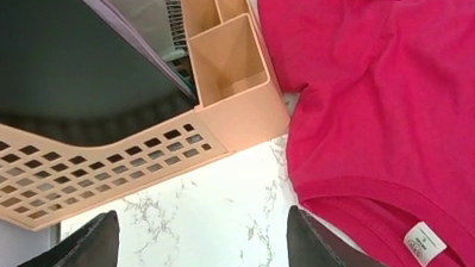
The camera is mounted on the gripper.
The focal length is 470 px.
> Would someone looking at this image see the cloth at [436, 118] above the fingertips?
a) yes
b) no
a
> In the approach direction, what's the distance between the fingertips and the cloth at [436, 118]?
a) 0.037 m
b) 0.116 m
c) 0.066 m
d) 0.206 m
d
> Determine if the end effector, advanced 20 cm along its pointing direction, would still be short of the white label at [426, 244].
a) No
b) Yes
a
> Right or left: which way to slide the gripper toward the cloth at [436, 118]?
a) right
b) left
a
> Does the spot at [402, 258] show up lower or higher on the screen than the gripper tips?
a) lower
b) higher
a
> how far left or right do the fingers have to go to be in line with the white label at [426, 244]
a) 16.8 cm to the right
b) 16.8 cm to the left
a
